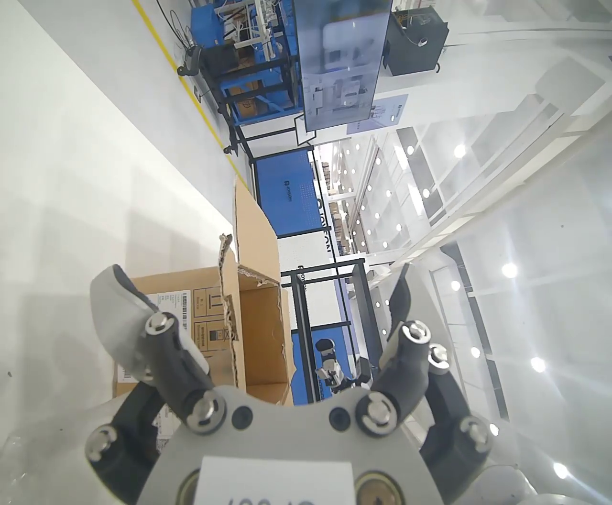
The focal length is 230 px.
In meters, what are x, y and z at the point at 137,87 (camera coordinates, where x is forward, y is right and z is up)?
(1.333, -0.954, 1.046)

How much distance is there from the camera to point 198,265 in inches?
19.72

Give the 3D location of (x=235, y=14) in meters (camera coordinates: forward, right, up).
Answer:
(2.524, -0.671, 2.878)

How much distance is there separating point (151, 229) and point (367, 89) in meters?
2.921

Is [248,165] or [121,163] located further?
[248,165]

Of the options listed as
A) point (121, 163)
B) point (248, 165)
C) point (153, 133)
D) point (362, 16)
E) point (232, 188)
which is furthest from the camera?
point (248, 165)

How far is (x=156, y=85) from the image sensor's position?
153.6 centimetres

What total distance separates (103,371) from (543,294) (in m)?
6.429

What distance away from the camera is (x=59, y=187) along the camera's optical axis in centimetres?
22.4

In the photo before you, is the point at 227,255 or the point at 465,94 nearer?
the point at 227,255

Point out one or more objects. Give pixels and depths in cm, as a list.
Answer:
- box (248, 325): 57.2 cm

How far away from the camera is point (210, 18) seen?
226.2cm

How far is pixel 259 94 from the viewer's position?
257.8 cm

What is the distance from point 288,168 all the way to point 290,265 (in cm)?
165.5

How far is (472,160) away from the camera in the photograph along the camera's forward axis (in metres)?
5.021

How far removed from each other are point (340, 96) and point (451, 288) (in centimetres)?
550.8

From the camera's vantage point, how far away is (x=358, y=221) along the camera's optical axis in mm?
6632

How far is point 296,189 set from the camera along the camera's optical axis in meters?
3.741
